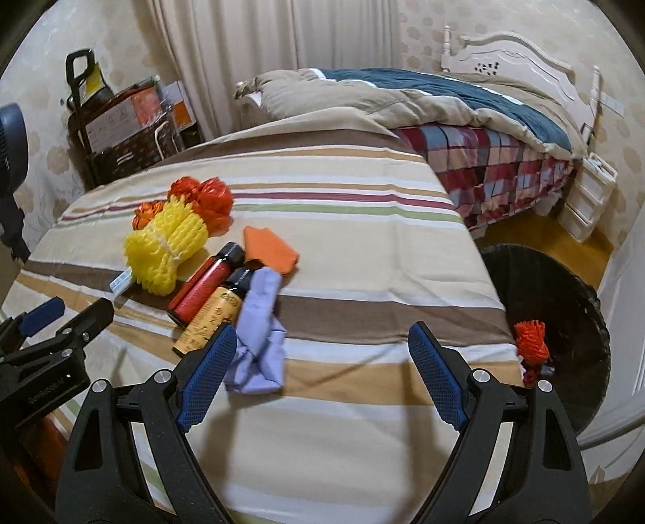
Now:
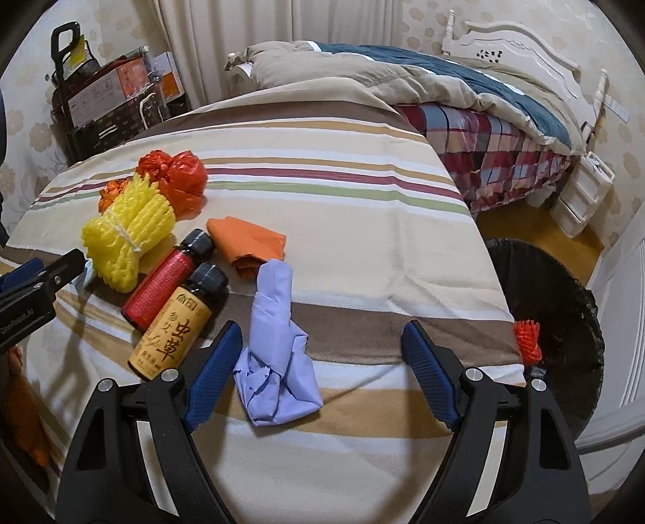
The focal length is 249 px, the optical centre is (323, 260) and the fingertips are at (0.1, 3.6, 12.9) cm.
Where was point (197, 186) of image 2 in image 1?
[225, 208]
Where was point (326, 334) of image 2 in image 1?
[337, 321]
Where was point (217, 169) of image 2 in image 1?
[238, 193]
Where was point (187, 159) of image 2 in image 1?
[215, 185]
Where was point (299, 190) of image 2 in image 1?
[311, 209]
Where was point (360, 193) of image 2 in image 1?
[364, 210]
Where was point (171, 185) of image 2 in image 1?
[202, 206]
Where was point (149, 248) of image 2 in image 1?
[186, 258]
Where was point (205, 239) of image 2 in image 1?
[238, 250]
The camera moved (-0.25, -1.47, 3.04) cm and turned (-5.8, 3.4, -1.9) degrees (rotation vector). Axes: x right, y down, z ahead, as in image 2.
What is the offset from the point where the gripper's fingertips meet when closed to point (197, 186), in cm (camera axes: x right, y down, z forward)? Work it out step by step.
In image 1: (225, 208)
Lens distortion: too large to triangulate
Depth ≈ 17.2 cm
Right of the camera ≈ -9.9 cm
Down from the camera ≈ -5.8 cm
Offset = (right, down, depth) − fingertips = (-9.9, -5.8, 17.2) − (0.1, 3.6, 12.9) = (-10.0, -9.4, 4.3) cm
Between the fingers? no
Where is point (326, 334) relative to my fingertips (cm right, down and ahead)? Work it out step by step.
In image 1: (337, 321)
Lens distortion: small
With the camera's turn undone = (337, 321) rotated by (5.8, -3.4, 1.9) degrees = (320, 295)
Shift in y = 295 − 334 = -39 px
Pixels from centre = 295 − 260 = 35 px
Depth = (focal length × move down − pixels from centre × move ahead) ÷ shift = (249 × (-1.47) − 35 × 3.04) ÷ (-39) = (-366.03 − 106.4) ÷ (-39) = -472.43 ÷ (-39) = 12.1 cm
Right of the camera = (x − centre x) × depth ÷ focal length = (326 − 323) × 12.1 ÷ 249 = 0.1 cm
Down from the camera = (y − centre y) × depth ÷ focal length = (334 − 260) × 12.1 ÷ 249 = 3.6 cm
Offset = (right, down, depth) − fingertips = (0.1, 3.6, 12.1) − (0.1, 3.6, 12.9) = (0.0, 0.0, -0.8) cm
Between the fingers? yes
